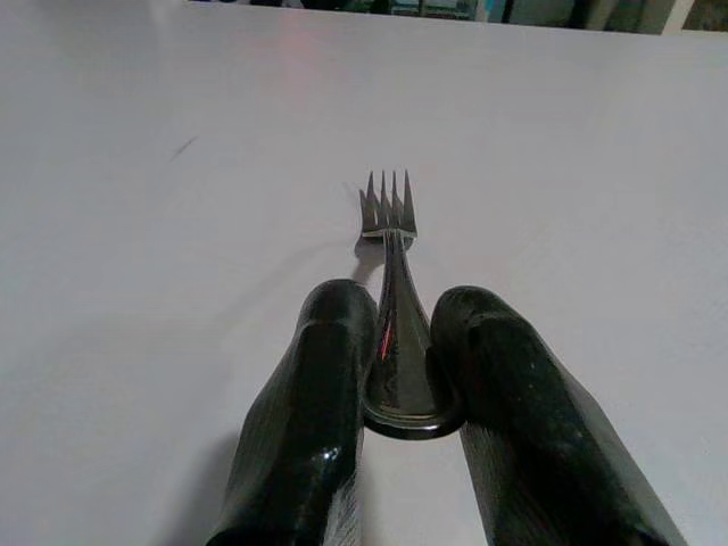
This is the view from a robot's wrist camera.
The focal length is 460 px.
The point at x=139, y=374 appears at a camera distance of 13.8 cm.
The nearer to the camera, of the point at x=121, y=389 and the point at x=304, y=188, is the point at x=121, y=389.
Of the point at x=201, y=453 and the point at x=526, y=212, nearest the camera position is the point at x=201, y=453.
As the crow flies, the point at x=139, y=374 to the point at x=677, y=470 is 15.7 cm.
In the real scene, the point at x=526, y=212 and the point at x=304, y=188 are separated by 10.8 cm, point to point.
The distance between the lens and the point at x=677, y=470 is 12.7 cm.
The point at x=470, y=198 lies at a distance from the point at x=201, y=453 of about 16.4 cm.
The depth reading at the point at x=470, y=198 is 22.6 cm.
